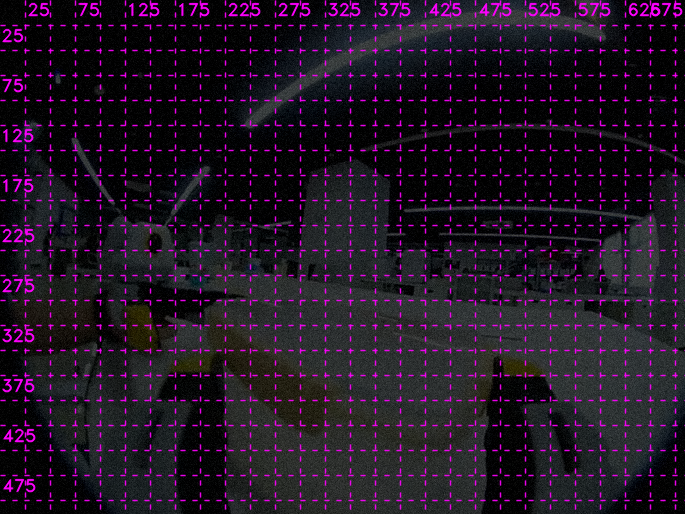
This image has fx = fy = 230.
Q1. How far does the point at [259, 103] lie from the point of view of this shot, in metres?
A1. 2.10m

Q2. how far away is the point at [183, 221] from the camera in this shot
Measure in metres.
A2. 4.77m

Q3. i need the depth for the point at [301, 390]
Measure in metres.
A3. 0.07m

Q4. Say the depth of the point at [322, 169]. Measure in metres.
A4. 3.55m

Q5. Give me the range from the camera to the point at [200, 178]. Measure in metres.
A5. 3.64m

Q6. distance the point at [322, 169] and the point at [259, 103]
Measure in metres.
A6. 1.64m

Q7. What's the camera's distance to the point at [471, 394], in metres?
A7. 0.08m

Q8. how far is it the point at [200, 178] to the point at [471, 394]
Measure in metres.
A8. 5.13m

